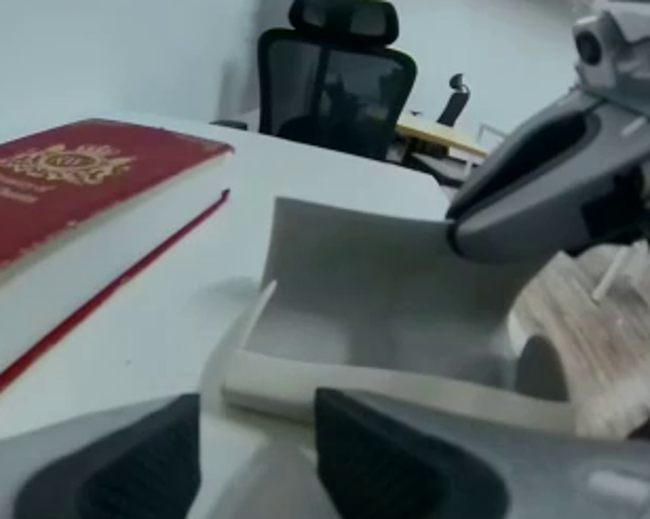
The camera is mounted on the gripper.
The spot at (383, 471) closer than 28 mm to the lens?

No.

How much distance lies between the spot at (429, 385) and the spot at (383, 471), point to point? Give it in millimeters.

58

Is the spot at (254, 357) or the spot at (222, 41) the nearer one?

spot at (254, 357)

